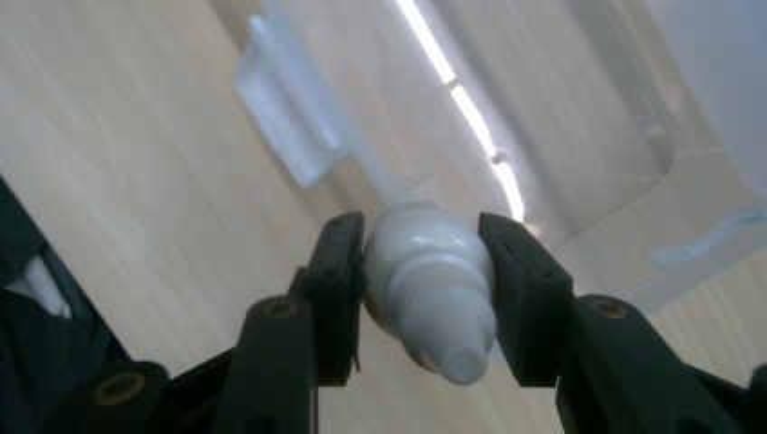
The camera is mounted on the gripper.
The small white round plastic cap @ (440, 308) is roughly 1.8 cm across.
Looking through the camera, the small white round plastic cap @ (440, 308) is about 6.9 cm away.
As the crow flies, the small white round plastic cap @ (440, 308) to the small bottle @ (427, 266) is 1.0 cm.
